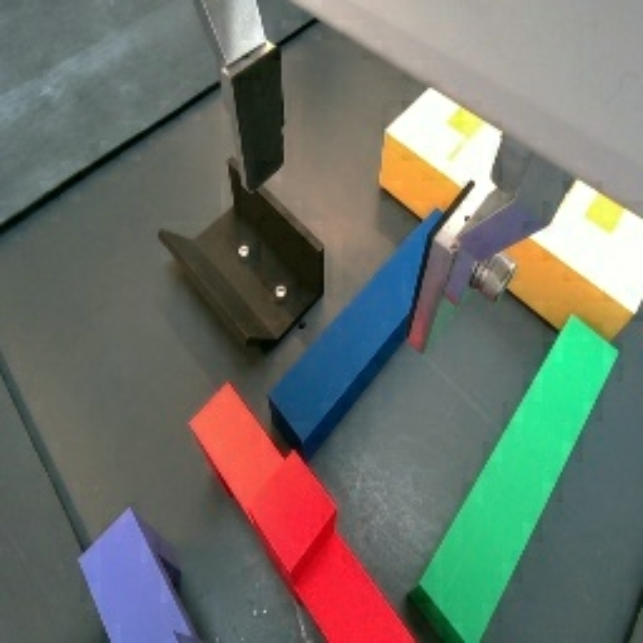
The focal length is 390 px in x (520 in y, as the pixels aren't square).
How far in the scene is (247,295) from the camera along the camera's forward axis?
0.348m

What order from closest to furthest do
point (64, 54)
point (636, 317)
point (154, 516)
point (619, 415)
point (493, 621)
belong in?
point (493, 621), point (154, 516), point (619, 415), point (636, 317), point (64, 54)

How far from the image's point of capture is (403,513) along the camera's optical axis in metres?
0.274

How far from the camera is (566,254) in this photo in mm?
302

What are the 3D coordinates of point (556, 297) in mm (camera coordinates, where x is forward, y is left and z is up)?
(318, -198, 15)

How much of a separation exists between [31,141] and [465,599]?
484 millimetres

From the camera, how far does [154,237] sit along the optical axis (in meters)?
0.385

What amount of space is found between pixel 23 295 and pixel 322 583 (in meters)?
0.336

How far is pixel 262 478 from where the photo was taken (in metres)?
0.218

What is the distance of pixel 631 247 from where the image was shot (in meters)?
0.305

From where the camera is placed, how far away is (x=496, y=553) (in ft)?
0.755

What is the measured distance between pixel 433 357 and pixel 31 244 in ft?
1.279

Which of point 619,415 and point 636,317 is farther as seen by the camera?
point 636,317

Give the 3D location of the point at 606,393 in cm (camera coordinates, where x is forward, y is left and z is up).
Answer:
(31.2, -23.5, -4.3)

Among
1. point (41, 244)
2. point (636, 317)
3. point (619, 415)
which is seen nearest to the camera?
point (619, 415)

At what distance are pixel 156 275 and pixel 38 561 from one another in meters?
0.191

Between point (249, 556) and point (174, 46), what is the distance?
0.430 metres

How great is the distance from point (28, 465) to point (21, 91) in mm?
288

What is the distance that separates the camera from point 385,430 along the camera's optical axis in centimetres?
30.0

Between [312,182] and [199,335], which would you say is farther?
[312,182]

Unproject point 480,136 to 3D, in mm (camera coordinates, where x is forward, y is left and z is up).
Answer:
(366, -157, 130)

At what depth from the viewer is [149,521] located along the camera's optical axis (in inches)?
10.75

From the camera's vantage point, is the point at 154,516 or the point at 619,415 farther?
the point at 619,415
